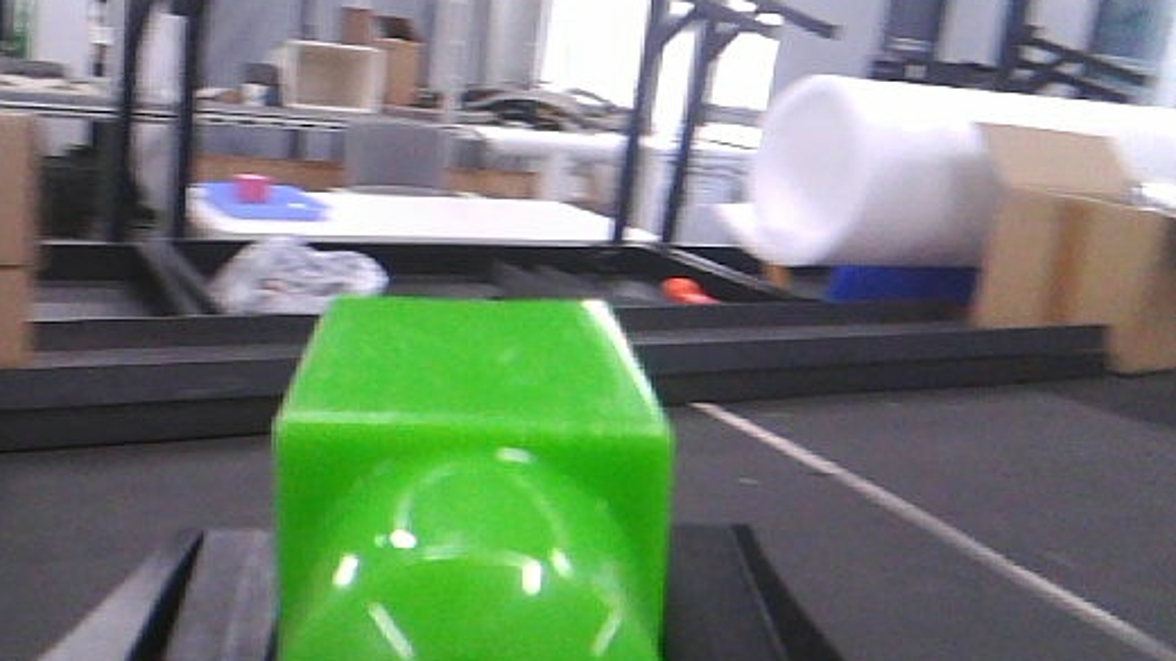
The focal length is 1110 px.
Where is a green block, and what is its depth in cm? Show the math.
Position in the image: (473, 444)
Edges: (279, 585), (666, 585)
Span in pixels = 666 - 279 = 387 px
Real span ~ 3.4 cm
Depth = focal length * real span / span in pixels = 1110 * 3.4 / 387 = 9.8 cm
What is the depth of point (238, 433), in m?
1.030
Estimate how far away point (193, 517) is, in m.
0.861
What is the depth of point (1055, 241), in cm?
159.3
